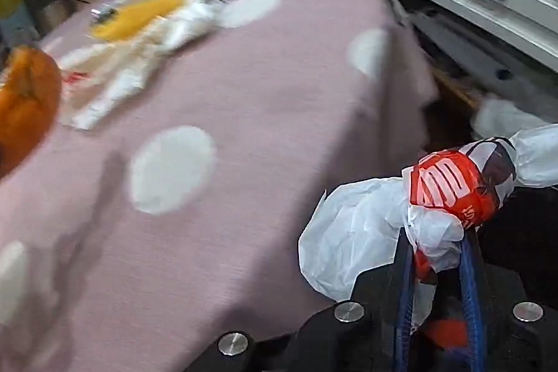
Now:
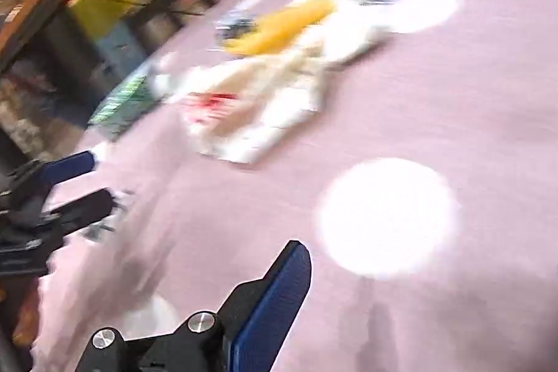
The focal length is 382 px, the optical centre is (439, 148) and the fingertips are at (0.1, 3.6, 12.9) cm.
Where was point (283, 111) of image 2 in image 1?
[118, 87]
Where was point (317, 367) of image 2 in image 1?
[94, 287]
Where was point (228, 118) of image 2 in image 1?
[82, 93]
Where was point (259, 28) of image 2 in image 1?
[119, 17]
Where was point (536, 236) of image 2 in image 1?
[267, 186]
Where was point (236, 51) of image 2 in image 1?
[100, 36]
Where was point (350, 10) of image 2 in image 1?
[193, 5]
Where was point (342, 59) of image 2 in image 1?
[172, 46]
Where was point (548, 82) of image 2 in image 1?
[320, 67]
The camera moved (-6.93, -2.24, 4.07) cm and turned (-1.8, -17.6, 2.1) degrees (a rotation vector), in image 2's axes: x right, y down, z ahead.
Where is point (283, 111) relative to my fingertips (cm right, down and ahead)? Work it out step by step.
Same point in image 1: (118, 87)
Lens distortion: too large to triangulate
Depth ≈ 23.4 cm
Right of the camera ≈ -10.2 cm
Down from the camera ≈ -2.4 cm
From the fingertips = (right, down, depth) − fingertips = (-10.2, -2.4, 23.4) − (0.1, 3.6, 12.9) = (-10.3, -6.0, 10.5) cm
Would the fingertips close on that exact spot? no
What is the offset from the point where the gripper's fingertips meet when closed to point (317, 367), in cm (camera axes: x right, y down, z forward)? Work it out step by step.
Same point in image 1: (94, 287)
Lens distortion: too large to triangulate
Depth ≈ 14.0 cm
Right of the camera ≈ -5.3 cm
Down from the camera ≈ 9.5 cm
From the fingertips = (right, down, depth) − fingertips = (-5.3, 9.5, 14.0) − (0.1, 3.6, 12.9) = (-5.4, 5.9, 1.1) cm
Would the fingertips close on that exact spot? no
